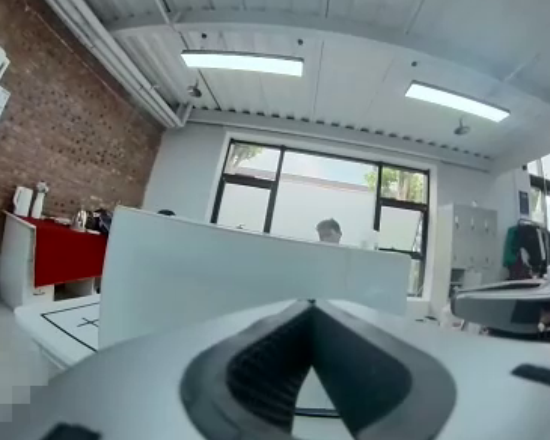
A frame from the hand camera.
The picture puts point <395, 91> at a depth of 2.09 m.
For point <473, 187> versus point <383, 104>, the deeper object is point <473, 187>.
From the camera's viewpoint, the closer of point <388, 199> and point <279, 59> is point <279, 59>.
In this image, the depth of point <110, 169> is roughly 2.57 m.
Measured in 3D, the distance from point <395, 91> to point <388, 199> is 1.78 m.
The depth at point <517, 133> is 2.01 m.
